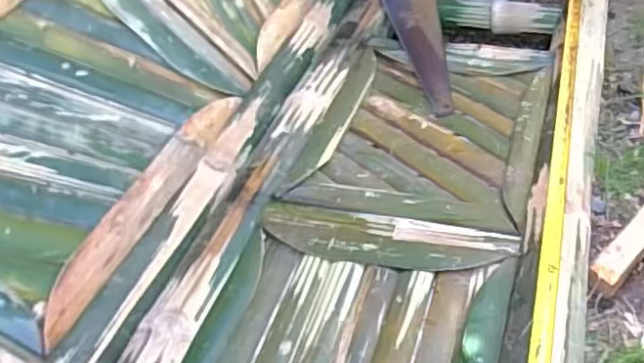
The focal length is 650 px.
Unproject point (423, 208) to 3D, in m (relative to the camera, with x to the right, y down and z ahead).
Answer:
(0.141, 0.037, 0.881)

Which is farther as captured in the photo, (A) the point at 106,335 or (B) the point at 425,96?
(B) the point at 425,96

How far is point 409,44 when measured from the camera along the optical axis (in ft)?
3.806

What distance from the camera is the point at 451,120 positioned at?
1017 mm

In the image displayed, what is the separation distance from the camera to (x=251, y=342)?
0.798m

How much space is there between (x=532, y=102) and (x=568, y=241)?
299 millimetres

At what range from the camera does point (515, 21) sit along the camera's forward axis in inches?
48.20

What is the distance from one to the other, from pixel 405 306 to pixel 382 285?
4.2cm

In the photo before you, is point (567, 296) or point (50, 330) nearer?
point (567, 296)

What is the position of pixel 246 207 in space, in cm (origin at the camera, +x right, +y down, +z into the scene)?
(-9.6, 3.5, 93.2)

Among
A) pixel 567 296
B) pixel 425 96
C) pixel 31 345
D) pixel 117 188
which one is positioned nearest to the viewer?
pixel 567 296

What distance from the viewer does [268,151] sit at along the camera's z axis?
1.010 meters

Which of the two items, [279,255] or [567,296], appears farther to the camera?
[279,255]

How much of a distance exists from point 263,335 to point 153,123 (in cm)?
37.8

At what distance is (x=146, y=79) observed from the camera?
40.45 inches

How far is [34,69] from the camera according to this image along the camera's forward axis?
0.930m

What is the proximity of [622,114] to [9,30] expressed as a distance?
0.955 m

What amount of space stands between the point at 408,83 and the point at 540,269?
0.510 m

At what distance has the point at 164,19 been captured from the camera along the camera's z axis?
1.082 m

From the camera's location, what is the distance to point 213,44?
3.721 ft

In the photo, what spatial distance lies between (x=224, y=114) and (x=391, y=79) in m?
0.278

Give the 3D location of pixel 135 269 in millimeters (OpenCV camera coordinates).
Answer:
(-228, 110, 899)

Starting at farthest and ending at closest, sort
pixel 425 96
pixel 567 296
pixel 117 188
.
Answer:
pixel 425 96 > pixel 117 188 > pixel 567 296
